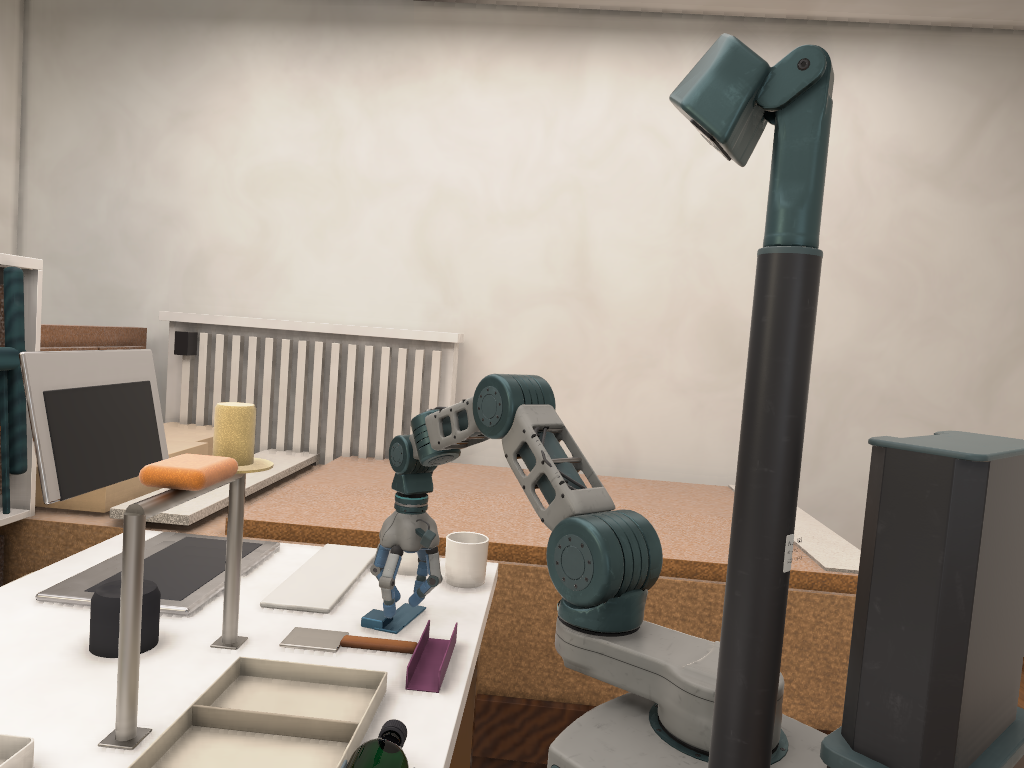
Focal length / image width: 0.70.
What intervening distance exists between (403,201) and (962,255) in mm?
2431

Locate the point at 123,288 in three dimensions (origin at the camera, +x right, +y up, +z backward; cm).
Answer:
(-179.4, 44.1, -334.5)

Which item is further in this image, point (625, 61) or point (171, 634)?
point (625, 61)

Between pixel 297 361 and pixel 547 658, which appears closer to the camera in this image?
pixel 547 658

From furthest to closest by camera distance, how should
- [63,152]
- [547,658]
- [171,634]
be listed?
[63,152] → [547,658] → [171,634]

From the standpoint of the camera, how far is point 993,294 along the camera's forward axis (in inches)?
122.11

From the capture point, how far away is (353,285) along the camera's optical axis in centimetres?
327.6

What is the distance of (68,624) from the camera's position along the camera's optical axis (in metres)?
1.187

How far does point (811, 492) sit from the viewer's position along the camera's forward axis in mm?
3201

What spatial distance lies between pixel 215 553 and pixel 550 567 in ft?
3.037

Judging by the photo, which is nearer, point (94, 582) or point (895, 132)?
point (94, 582)

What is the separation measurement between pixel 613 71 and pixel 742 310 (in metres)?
1.181

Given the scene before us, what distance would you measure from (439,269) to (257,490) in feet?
4.214

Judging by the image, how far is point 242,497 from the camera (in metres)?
1.142

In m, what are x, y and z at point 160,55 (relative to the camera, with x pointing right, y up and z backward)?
(-1.586, 1.482, -3.268)

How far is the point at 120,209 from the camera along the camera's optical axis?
3.323 meters

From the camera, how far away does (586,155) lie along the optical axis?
10.417 ft

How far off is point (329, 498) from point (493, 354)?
1.161 m

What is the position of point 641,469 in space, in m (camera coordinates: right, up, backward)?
(0.580, -0.383, -3.243)

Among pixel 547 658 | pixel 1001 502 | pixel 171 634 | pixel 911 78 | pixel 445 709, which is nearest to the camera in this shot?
pixel 1001 502

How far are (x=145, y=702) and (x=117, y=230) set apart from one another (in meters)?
2.933

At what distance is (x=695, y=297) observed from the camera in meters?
3.182

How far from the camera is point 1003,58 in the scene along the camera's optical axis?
3042 millimetres
